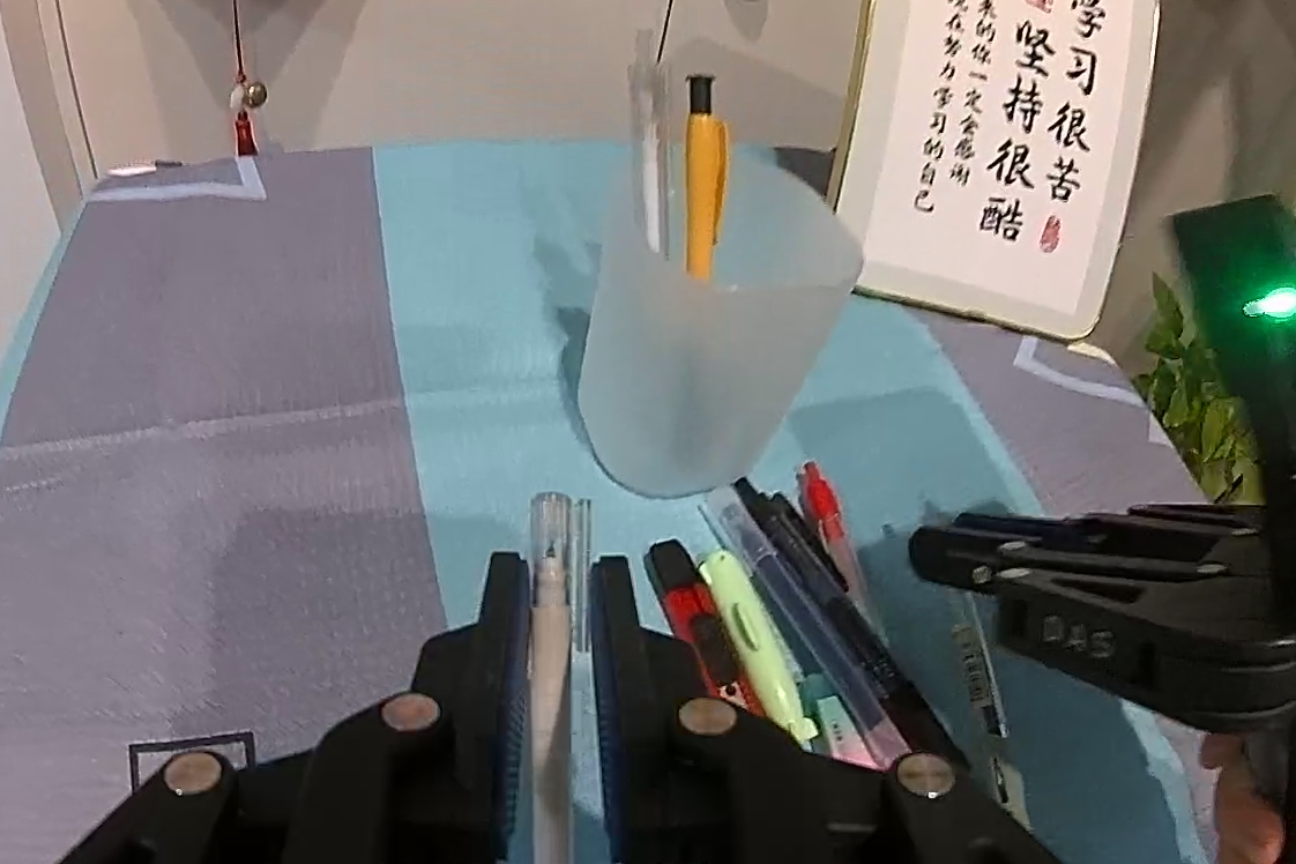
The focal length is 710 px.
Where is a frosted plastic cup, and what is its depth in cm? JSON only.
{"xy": [694, 371], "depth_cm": 19.7}
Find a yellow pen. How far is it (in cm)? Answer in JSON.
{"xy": [708, 136], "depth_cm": 20.4}
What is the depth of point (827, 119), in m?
0.655
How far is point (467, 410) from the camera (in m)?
0.256
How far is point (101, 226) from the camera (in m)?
0.303
